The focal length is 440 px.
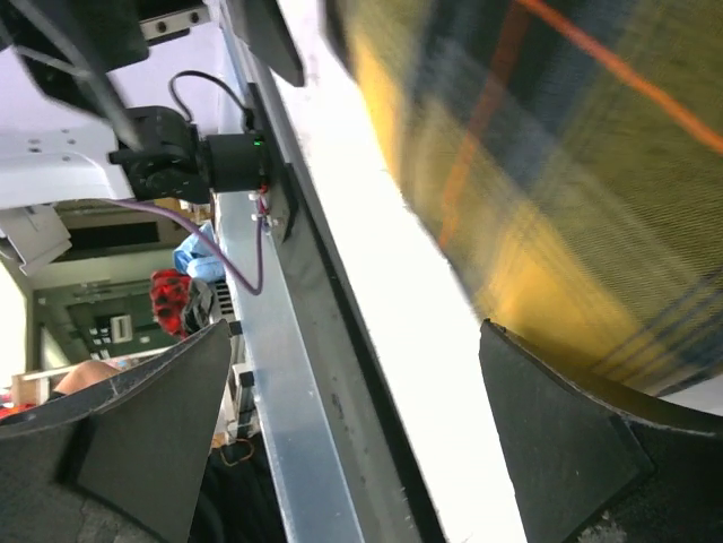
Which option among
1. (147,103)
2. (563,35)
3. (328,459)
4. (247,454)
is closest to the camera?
(563,35)

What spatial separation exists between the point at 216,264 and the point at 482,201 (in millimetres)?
1232

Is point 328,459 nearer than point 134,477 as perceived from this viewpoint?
No

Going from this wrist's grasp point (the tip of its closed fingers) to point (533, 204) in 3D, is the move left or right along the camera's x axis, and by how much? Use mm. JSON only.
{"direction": "right", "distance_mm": 51}

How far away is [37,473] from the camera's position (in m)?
0.060

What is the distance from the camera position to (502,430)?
127mm

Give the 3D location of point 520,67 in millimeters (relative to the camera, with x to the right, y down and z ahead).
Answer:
(43, -55, 117)

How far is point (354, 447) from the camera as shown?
1.227 feet

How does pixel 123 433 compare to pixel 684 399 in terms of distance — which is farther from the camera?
pixel 684 399

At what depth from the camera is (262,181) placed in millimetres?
482

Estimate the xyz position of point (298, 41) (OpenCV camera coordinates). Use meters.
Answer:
(-0.051, -0.193, 0.367)

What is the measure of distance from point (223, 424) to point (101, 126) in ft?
2.627

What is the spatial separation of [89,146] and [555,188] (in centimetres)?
42.1

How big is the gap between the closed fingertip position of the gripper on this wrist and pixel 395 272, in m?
0.128

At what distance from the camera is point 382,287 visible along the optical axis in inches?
11.52

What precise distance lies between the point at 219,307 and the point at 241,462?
1.464 ft

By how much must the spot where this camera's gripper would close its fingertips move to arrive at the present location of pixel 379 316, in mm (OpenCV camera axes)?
(15, 9, 155)

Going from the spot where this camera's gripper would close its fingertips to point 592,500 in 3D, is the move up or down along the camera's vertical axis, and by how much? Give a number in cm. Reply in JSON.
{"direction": "down", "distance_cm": 2.0}

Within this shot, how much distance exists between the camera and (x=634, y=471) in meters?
0.067

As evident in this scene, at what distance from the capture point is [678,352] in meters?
0.099

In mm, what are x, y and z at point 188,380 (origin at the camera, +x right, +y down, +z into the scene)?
(-44, 27, 112)

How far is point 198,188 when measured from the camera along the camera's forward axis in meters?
0.444

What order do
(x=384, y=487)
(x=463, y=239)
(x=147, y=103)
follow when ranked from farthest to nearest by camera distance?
(x=147, y=103) → (x=384, y=487) → (x=463, y=239)

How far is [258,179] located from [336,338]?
20.4 cm

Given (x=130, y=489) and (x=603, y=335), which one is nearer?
(x=130, y=489)

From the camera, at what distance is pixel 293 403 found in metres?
0.558

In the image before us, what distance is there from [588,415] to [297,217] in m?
0.375
